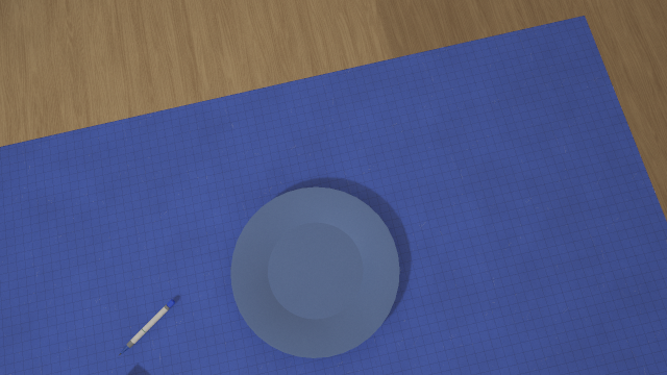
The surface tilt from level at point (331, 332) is 12 degrees.
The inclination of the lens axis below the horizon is 76 degrees.
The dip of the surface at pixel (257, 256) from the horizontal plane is 16 degrees.
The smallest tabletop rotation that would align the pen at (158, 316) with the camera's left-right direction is 46 degrees.
